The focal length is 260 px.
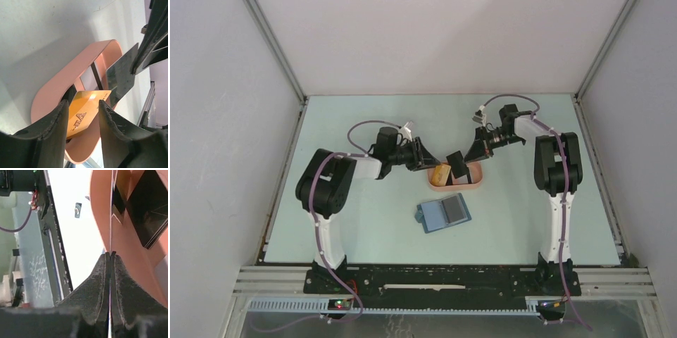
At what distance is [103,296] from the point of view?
0.088 metres

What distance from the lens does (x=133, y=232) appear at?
25.2 centimetres

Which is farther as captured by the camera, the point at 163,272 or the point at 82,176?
the point at 82,176

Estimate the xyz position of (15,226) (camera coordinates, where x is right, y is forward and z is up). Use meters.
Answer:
(-0.282, 1.110, 0.117)

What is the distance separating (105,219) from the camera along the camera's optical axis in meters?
0.253

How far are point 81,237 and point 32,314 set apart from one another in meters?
0.381

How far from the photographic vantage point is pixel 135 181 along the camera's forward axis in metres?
0.245

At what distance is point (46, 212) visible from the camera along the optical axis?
1.983 ft

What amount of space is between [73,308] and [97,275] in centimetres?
3.4

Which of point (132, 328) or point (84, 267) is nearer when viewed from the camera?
point (132, 328)

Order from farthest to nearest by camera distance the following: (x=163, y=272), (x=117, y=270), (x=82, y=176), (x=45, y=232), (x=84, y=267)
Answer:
1. (x=45, y=232)
2. (x=84, y=267)
3. (x=82, y=176)
4. (x=163, y=272)
5. (x=117, y=270)

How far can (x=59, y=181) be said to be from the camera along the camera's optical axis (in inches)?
19.71

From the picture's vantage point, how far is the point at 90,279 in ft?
0.347

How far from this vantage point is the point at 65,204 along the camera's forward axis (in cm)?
48.0

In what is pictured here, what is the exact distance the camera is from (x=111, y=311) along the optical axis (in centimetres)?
7.6

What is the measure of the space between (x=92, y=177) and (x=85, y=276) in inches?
7.87

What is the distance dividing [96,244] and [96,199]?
11.6 centimetres

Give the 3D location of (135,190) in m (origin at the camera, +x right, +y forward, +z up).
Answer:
(0.050, 0.246, 0.062)

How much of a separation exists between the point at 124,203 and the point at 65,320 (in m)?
0.240

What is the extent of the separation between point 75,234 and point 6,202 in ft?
2.129

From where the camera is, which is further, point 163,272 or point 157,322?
point 163,272

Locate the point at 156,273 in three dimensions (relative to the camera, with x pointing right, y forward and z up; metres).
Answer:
(0.065, 0.229, -0.018)

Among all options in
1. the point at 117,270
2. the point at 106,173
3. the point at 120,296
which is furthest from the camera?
the point at 106,173
